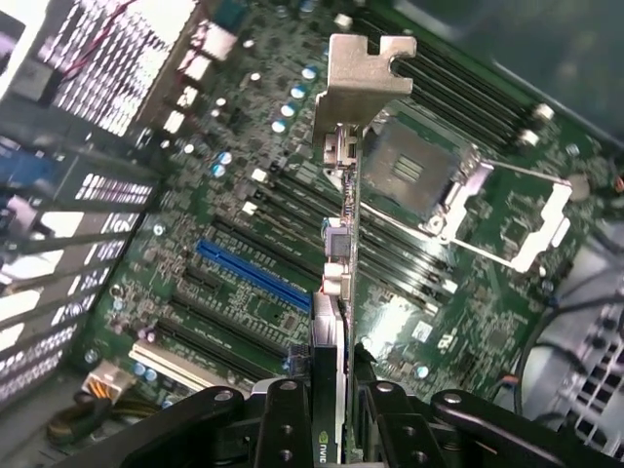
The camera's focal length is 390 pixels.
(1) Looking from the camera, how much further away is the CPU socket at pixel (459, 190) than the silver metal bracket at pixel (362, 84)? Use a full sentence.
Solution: In this image, the CPU socket at pixel (459, 190) is behind the silver metal bracket at pixel (362, 84) by roughly 6.4in.
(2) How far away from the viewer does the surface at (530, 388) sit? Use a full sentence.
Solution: The depth of the surface at (530, 388) is 11.8in.
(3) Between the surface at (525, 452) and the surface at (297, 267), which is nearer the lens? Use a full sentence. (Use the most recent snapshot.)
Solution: Between the surface at (297, 267) and the surface at (525, 452), the one closer to the camera is the surface at (525, 452).
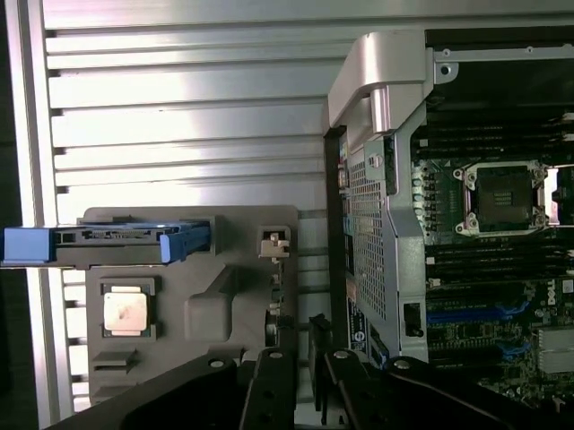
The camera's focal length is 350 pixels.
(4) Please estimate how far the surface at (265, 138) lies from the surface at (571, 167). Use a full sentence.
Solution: The distance of the surface at (265, 138) from the surface at (571, 167) is about 12.5in.
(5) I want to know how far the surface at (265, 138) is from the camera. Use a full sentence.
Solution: The surface at (265, 138) appears at a camera distance of 14.5in.
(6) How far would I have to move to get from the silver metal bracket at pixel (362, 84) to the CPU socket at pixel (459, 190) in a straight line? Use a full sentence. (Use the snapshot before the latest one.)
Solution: In the real scene, the silver metal bracket at pixel (362, 84) and the CPU socket at pixel (459, 190) are separated by 7.3in, point to point.
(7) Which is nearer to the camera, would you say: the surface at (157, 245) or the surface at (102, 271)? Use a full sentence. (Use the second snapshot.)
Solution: The nearer to the camera, of the surface at (157, 245) and the surface at (102, 271), is the surface at (157, 245).
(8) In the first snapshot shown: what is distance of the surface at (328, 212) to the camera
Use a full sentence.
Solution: The surface at (328, 212) sits 10.5in from the camera.
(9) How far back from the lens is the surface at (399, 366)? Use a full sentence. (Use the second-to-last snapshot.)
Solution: The surface at (399, 366) is at a depth of 10.9in.
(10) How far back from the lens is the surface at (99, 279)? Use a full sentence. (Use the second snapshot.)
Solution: The z-distance from the camera to the surface at (99, 279) is 13.8in.
